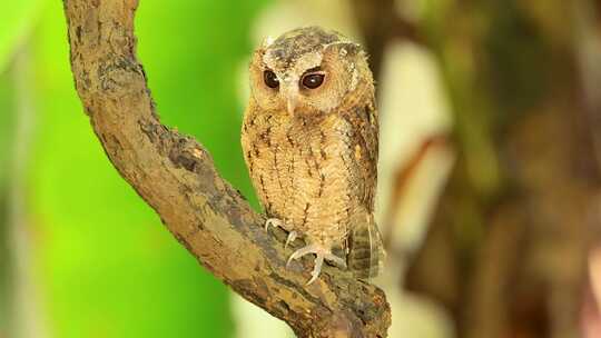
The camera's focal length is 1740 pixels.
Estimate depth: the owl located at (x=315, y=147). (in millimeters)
Estimated at 1222 mm.
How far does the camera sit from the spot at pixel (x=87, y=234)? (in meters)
I'd estimate 1.25 m.
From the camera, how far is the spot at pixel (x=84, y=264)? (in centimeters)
It's roughly 125 cm from the lens.
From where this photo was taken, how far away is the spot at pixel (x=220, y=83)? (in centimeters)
It's about 128 cm away.
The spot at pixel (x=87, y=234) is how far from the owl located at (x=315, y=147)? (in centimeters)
I'd say 18 cm.
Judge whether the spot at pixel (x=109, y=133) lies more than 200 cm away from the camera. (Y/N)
N
